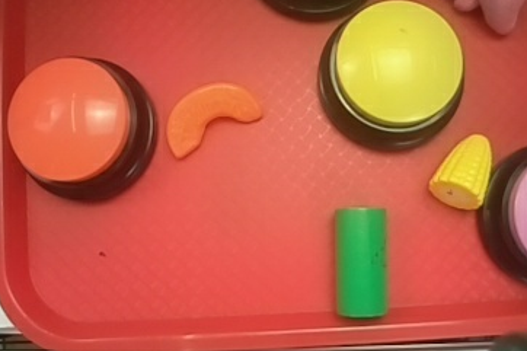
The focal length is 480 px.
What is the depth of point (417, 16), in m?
0.266
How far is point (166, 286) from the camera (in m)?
0.291
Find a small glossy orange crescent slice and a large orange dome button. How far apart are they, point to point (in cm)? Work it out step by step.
Small glossy orange crescent slice: at (211, 115), depth ≈ 29.1 cm
Large orange dome button: at (76, 125), depth ≈ 26.7 cm
Gap across the image ≈ 7.3 cm
Depth gap = 29.1 − 26.7 = 2.4 cm
Total distance = √(gap across the image² + depth gap²) = √(7.3² + 2.4²) = 7.7 cm
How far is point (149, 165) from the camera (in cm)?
29.5
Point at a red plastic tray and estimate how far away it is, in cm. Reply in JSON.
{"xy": [37, 306], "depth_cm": 28.5}
